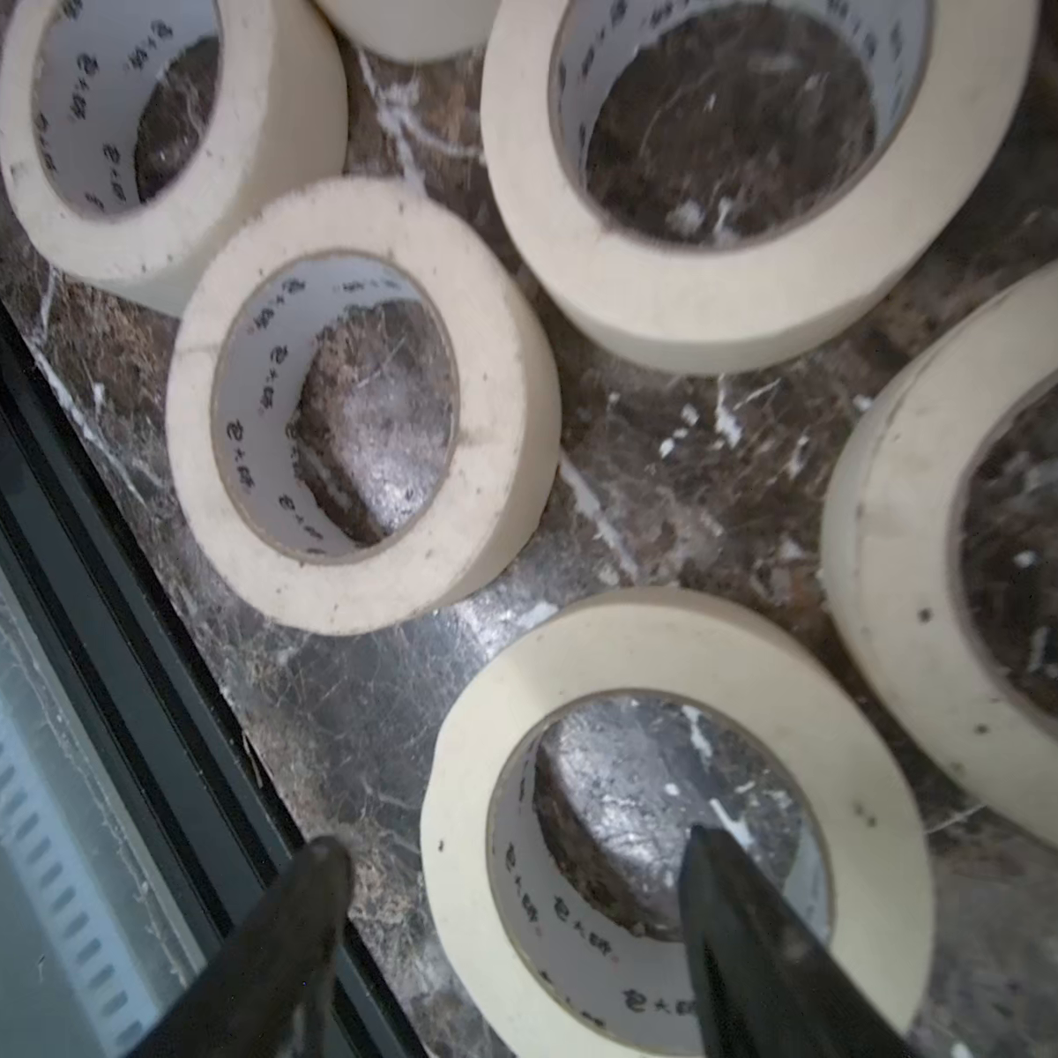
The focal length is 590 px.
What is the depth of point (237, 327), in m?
0.173
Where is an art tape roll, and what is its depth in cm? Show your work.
Location: (89, 53)
Edge pixels: (0, 157), (343, 157)
Size in the image = 343 - 0 = 343 px
Physical size: about 11.7 cm
Depth = focal length * physical size / size in the image = 590 * 11.7 / 343 = 20.1 cm
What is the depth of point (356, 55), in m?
0.199
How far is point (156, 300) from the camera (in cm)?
20.1
